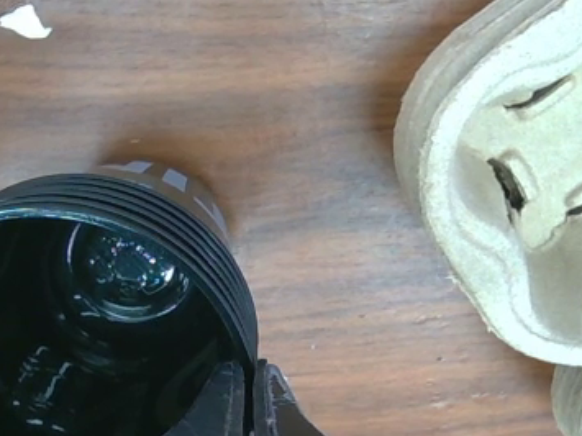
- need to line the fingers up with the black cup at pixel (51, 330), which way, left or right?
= left
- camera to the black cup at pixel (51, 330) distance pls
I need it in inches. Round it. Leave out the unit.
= 8
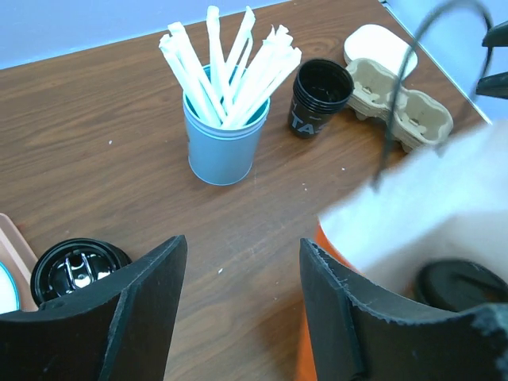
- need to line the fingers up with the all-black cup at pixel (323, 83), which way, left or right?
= right
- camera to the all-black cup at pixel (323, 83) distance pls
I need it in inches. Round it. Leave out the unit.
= 20
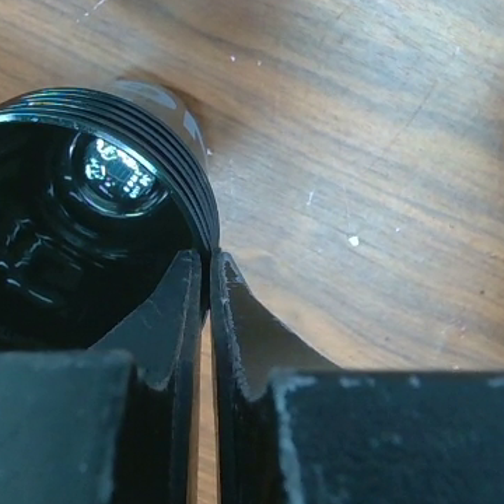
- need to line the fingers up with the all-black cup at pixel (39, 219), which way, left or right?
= left
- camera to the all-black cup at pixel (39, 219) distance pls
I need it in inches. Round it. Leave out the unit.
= 8
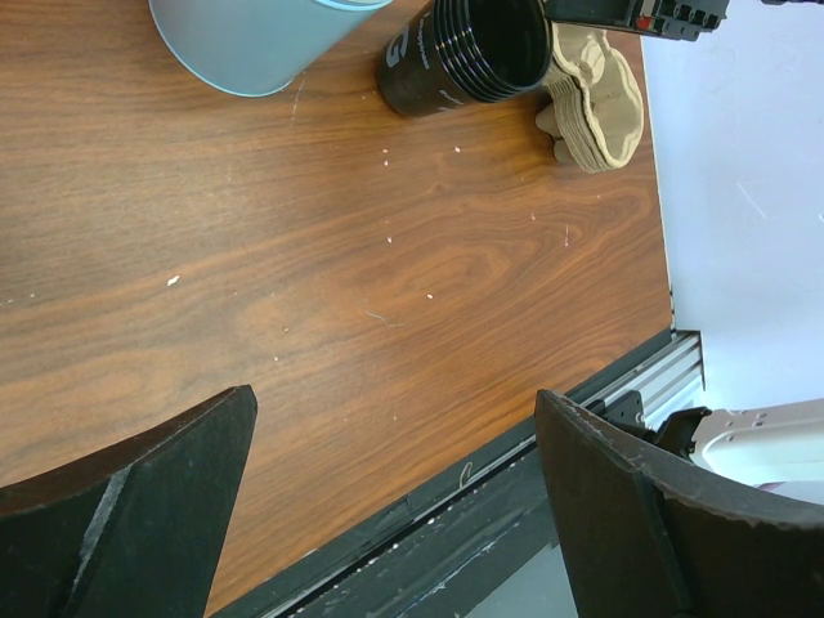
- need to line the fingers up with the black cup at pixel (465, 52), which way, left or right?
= right
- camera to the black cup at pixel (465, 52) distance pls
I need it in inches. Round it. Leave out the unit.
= 13
